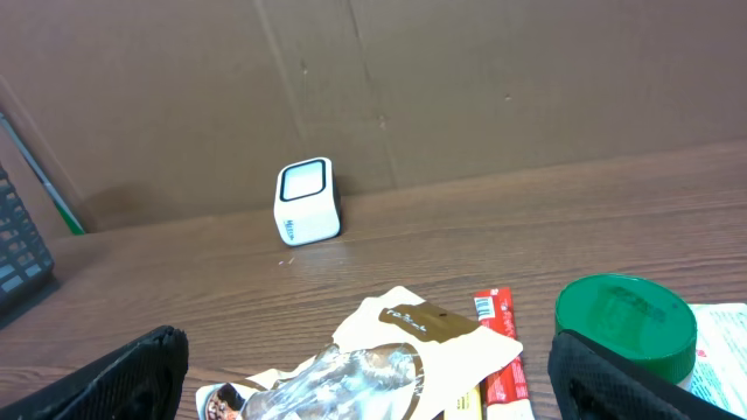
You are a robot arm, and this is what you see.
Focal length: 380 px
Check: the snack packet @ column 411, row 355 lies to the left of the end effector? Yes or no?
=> no
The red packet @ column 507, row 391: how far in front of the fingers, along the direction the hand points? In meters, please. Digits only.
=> 0.111
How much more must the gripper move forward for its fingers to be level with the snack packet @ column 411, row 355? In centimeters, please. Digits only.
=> 14.2
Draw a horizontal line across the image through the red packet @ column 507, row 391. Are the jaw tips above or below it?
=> above
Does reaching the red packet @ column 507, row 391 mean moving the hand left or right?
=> right
